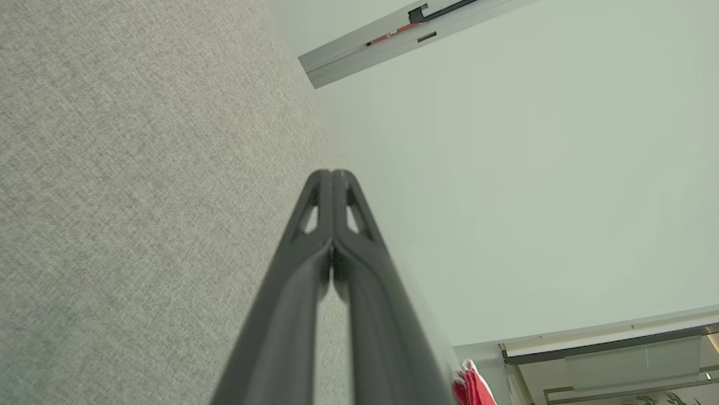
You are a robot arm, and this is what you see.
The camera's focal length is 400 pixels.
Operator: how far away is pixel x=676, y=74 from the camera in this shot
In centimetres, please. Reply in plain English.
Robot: By my estimate, pixel x=676, y=74 is 72.1 cm from the camera.
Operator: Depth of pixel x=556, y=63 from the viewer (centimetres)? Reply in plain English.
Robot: By my estimate, pixel x=556, y=63 is 71.9 cm from the camera.
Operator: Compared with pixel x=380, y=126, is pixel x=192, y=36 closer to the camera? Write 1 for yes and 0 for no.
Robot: 1
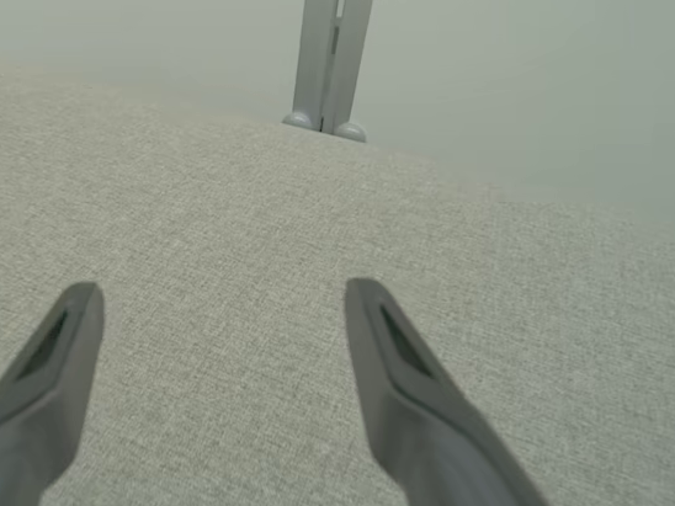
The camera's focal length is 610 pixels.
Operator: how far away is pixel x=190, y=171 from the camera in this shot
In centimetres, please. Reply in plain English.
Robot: By my estimate, pixel x=190, y=171 is 33.9 cm from the camera.
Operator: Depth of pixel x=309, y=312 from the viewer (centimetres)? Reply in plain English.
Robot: By my estimate, pixel x=309, y=312 is 25.8 cm from the camera.
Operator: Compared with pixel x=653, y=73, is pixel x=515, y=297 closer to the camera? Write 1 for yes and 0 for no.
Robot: 1
